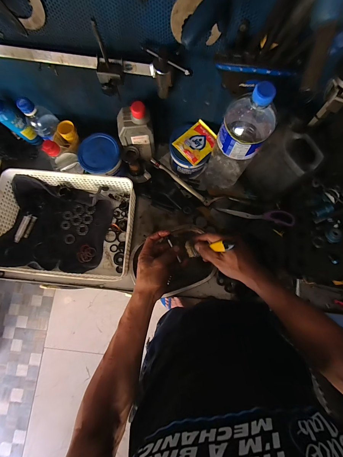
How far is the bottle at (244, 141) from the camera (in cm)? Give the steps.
Edges: (274, 86), (203, 183)
Actual span across the line of sight ≈ 25.8 cm
Apparent span = sqrt((274 - 203)^2 + (183 - 86)^2) = 120 px
Focal length ≈ 210 px
Depth = focal length * actual span / apparent span = 210 * 25.8 / 120 = 45.1 cm
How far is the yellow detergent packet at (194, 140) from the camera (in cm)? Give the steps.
Edges: (182, 155), (211, 129)
Actual span across the line of sight ≈ 9.5 cm
Apparent span = sqrt((211 - 182)^2 + (155 - 129)^2) = 39 px
Depth = focal length * actual span / apparent span = 210 * 9.5 / 39 = 51.2 cm
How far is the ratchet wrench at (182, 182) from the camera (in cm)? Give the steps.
Edges: (151, 159), (208, 202)
Actual span across the line of sight ≈ 19.4 cm
Apparent span = sqrt((208 - 151)^2 + (202 - 159)^2) = 71 px
Depth = focal length * actual span / apparent span = 210 * 19.4 / 71 = 57.4 cm
